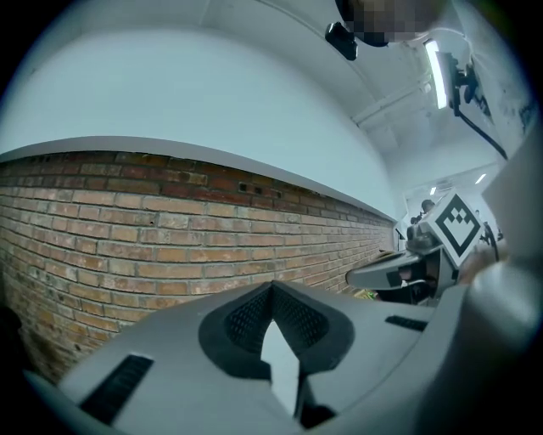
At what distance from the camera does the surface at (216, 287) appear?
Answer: Close to 17.0 in.
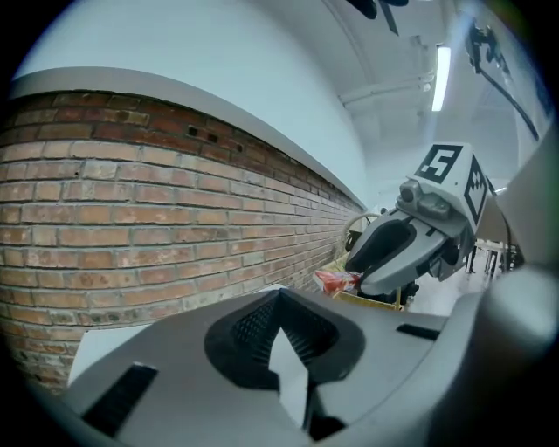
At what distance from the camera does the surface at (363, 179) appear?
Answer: Close to 86.5 in.
